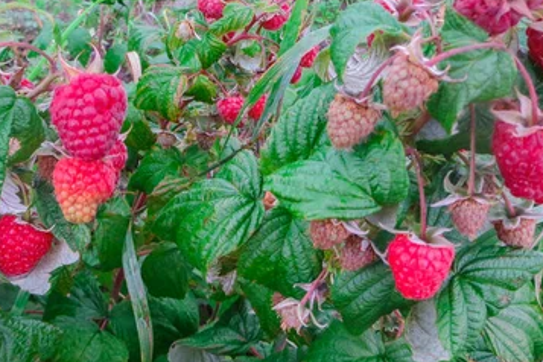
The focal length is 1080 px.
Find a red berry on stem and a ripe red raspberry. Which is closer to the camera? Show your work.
Red berry on stem: pixel (88, 114), depth ≈ 31.5 cm
Ripe red raspberry: pixel (533, 155), depth ≈ 28.4 cm
Compare the depths: 28.4 < 31.5
Closer: ripe red raspberry
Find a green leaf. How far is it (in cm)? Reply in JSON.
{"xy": [344, 181], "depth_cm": 29.9}
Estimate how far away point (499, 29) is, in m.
0.285
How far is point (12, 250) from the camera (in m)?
0.348
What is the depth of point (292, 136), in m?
0.327
